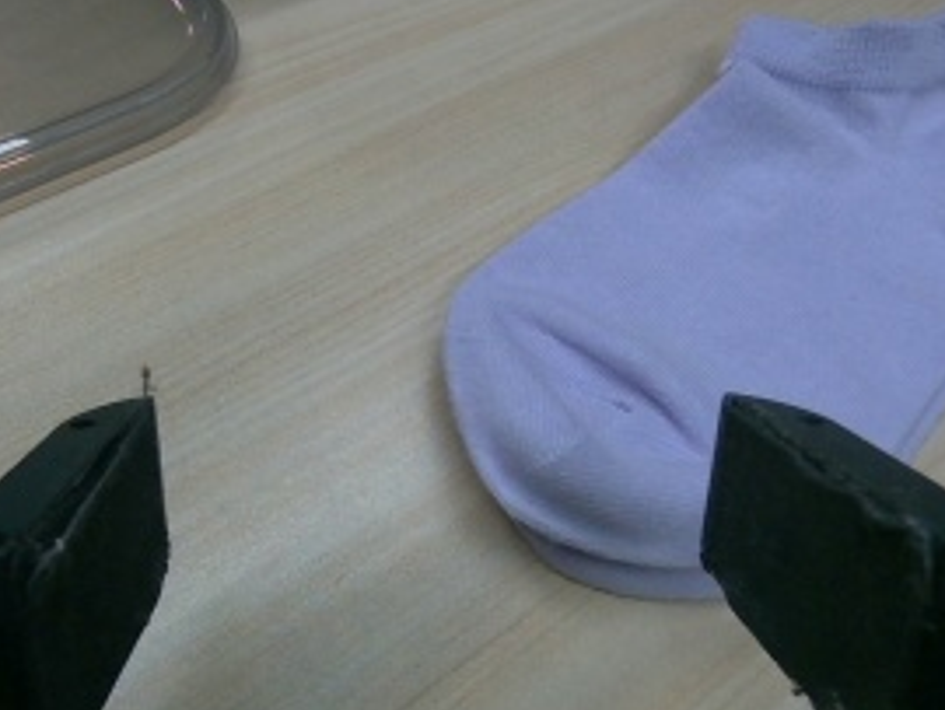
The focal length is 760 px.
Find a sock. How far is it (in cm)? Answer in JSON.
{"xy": [796, 260], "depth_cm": 17.4}
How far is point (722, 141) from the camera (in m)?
0.190
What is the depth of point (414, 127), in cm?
18.9
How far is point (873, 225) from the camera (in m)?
0.181
